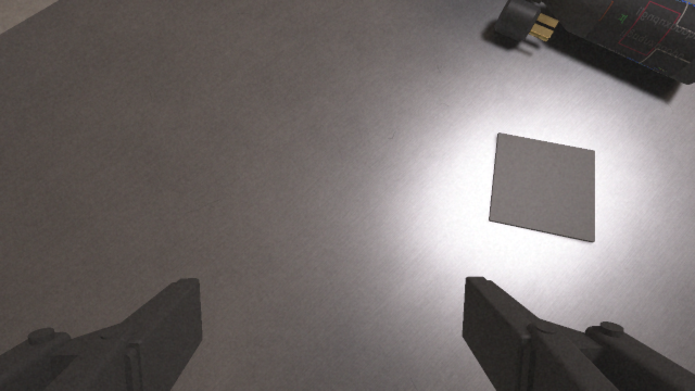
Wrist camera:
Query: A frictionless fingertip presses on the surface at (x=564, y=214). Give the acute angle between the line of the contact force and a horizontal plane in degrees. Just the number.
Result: 90
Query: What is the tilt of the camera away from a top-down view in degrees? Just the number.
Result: 20
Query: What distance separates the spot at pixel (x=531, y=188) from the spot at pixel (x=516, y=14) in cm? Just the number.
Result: 14.7
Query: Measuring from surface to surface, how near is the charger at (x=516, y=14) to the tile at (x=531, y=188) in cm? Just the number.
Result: 9.0
